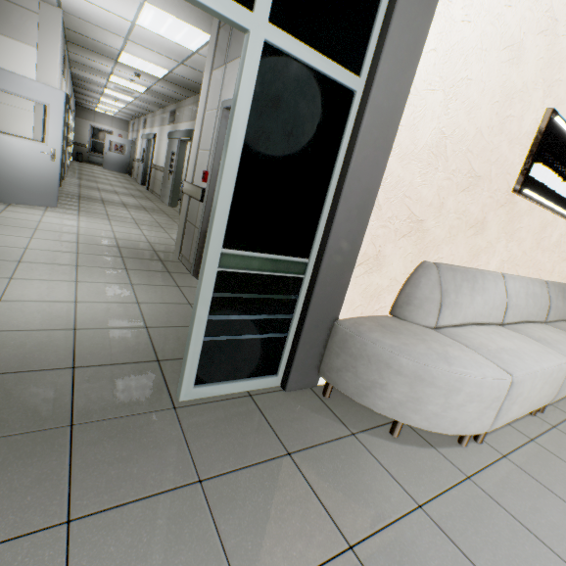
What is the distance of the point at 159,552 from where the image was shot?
1.17m

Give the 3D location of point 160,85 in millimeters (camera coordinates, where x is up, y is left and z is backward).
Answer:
(5480, 3401, -8543)

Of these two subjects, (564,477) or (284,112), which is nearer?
(284,112)

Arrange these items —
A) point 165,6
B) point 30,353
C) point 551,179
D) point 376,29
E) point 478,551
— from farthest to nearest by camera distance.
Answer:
point 165,6 > point 551,179 > point 30,353 > point 376,29 > point 478,551

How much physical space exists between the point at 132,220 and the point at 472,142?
6.29 m

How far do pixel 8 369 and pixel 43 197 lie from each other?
515 cm

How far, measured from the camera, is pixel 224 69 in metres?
3.63

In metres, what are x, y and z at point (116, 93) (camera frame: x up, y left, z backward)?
(7.08, 6.22, -11.51)

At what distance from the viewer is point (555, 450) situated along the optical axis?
2411mm

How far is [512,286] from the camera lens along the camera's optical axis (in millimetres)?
3218

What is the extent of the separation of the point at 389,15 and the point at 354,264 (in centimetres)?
142

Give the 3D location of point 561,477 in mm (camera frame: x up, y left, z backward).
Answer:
(-1300, -1870, -2134)

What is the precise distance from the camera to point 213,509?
53.7 inches

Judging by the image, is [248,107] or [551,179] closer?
[248,107]

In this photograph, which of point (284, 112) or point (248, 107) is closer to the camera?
point (248, 107)

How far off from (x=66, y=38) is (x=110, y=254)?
589 centimetres

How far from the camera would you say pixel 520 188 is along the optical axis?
114 inches

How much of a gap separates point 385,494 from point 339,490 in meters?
0.26

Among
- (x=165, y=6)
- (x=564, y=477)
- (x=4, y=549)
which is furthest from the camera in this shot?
(x=165, y=6)

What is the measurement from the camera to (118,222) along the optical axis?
6121 millimetres

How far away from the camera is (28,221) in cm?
468

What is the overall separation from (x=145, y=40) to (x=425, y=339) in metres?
6.73

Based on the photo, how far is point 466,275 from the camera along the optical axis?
2.70 metres
